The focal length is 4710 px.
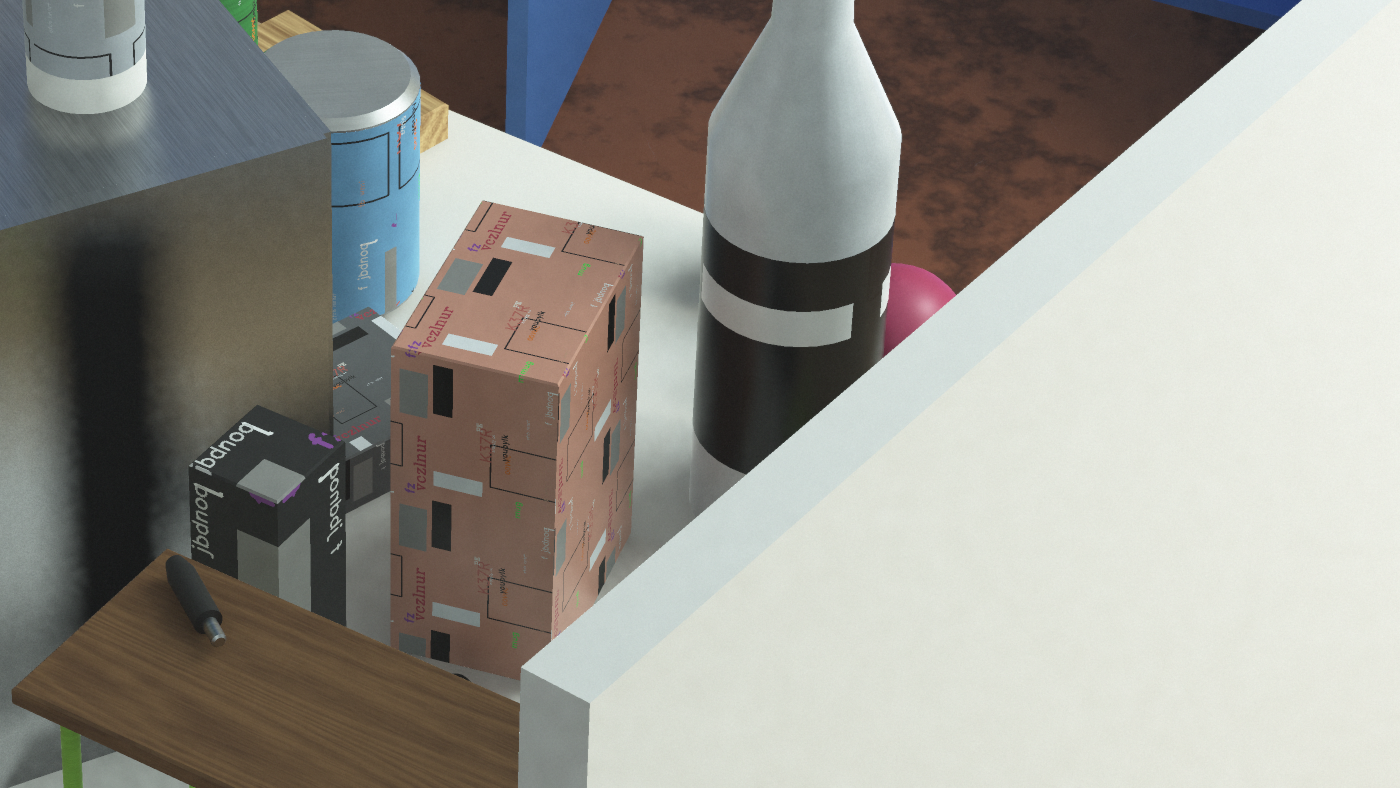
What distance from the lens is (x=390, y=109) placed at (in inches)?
77.94

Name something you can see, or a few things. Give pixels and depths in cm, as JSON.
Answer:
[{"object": "plug", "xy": [195, 599], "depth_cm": 157.3}]

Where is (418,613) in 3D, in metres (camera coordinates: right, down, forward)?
(-0.111, 0.087, 1.858)

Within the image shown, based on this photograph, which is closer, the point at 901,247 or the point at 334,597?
the point at 334,597

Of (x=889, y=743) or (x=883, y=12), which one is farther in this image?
(x=883, y=12)

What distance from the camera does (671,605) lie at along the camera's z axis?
1.110 m

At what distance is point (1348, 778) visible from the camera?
5.196ft

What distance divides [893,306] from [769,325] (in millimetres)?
117

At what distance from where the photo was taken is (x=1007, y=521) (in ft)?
4.088

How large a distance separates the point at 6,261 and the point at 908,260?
1.565m

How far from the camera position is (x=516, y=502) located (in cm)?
180.7

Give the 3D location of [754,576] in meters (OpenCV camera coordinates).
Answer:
(0.013, 0.044, 1.129)

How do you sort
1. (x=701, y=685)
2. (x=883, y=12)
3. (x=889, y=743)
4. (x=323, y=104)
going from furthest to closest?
1. (x=883, y=12)
2. (x=323, y=104)
3. (x=889, y=743)
4. (x=701, y=685)

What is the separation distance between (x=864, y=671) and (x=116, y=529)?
1.990 ft

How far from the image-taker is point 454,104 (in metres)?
3.293

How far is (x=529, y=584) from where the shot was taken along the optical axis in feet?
6.004

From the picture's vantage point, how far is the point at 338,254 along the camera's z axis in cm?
201.0

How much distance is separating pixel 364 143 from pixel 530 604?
24.6 cm
